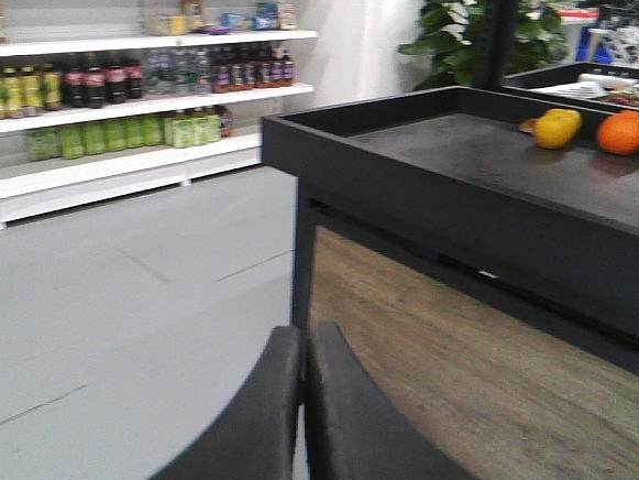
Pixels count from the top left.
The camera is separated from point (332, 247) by 117.6 cm.
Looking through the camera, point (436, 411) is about 107.8 cm away.
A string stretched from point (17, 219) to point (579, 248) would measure 235.5 cm.
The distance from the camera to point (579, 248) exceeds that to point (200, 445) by 64.4 cm.
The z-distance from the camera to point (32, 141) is 254.4 cm.
